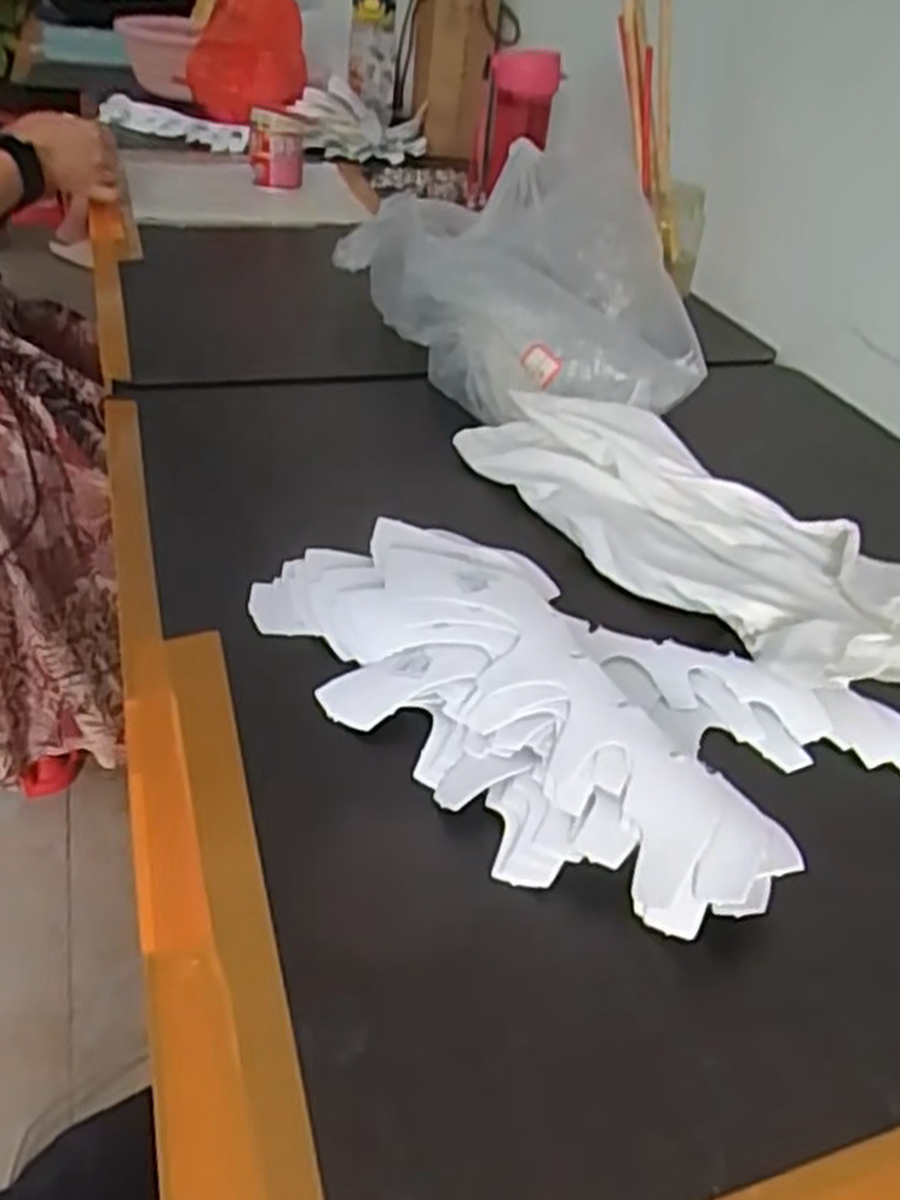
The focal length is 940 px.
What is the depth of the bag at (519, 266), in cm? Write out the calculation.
Edge pixels: (382, 321), (645, 203)
True size ≈ 22.8 cm
Size in the image = √((645 − 382)² + (321 − 203)²) = 288 px
Depth = focal length × true size ÷ size in the image = 940 × 22.8 ÷ 288 = 74.4 cm
